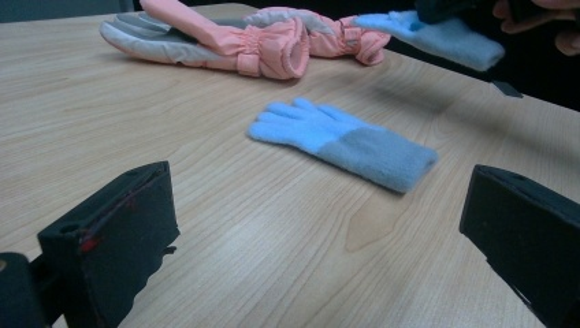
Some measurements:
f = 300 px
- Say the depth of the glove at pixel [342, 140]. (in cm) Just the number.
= 21.2
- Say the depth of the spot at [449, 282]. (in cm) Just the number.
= 14.6
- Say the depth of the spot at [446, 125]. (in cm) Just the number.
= 28.4
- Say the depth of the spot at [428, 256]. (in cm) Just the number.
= 15.7
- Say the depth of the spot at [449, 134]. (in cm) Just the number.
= 26.8
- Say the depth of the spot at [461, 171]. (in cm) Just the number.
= 22.4
